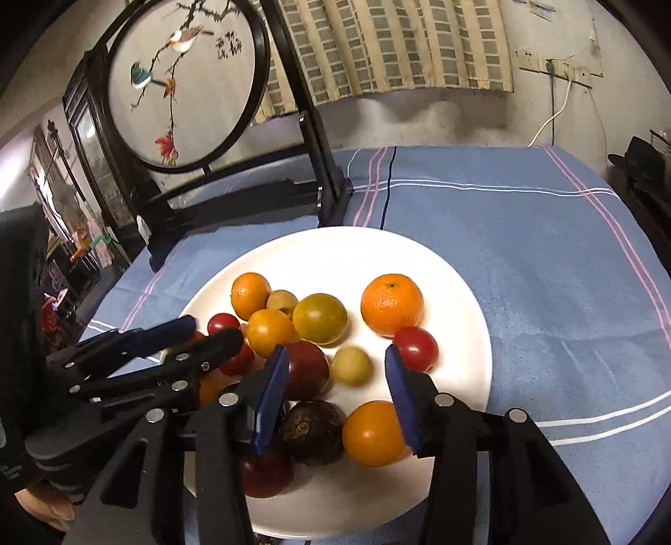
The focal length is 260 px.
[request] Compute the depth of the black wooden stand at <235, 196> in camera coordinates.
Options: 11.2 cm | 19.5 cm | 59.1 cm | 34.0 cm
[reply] 34.0 cm
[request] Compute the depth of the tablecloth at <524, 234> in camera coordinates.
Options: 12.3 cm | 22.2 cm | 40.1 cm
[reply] 22.2 cm
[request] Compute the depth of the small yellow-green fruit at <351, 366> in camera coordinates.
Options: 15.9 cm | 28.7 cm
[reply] 15.9 cm
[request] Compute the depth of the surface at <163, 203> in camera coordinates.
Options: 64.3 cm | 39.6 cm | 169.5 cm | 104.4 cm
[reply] 39.6 cm
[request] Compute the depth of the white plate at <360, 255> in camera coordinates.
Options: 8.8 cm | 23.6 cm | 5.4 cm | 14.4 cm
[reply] 23.6 cm
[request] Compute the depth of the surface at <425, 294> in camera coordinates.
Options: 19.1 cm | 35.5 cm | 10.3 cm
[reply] 19.1 cm
